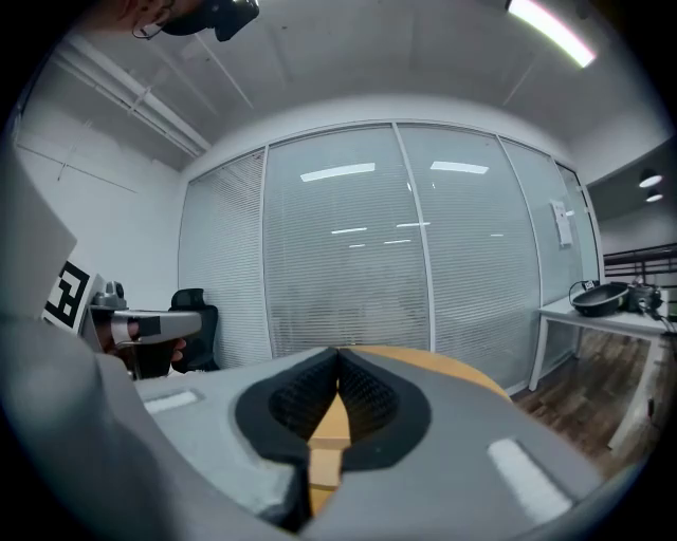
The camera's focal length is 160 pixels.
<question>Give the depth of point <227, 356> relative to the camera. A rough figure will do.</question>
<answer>1.07 m.</answer>
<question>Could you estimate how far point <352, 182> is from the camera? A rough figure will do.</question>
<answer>1.03 m.</answer>
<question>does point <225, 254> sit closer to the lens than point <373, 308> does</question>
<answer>No.</answer>
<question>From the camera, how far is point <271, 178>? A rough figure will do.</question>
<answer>1.11 m.</answer>
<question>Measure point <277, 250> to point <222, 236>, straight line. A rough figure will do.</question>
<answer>0.55 m.</answer>
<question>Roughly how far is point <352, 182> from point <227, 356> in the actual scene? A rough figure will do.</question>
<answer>1.68 m.</answer>
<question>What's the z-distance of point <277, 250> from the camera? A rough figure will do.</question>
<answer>1.06 m.</answer>
